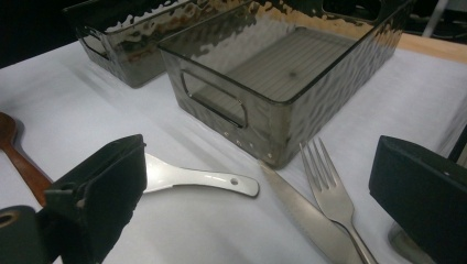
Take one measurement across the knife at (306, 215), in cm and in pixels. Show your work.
Actual size ≈ 1.8 cm
Endpoints: (298, 224), (314, 207)
Apparent size = √((314 − 298)² + (224 − 207)²) = 23 px
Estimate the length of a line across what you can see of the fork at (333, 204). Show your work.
Actual size ≈ 2.3 cm
Endpoints: (321, 211), (349, 197)
Apparent size = √((349 − 321)² + (211 − 197)²) = 31 px
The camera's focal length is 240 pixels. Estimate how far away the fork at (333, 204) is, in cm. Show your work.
Depth = focal length × actual size ÷ apparent size = 240 × 2.3 ÷ 31 = 17.8 cm
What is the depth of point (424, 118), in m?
0.23
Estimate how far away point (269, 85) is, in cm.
29.1
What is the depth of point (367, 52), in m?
0.22
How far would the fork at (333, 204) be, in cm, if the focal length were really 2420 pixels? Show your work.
Depth = focal length × actual size ÷ apparent size = 2420 × 2.3 ÷ 31 = 179.5 cm
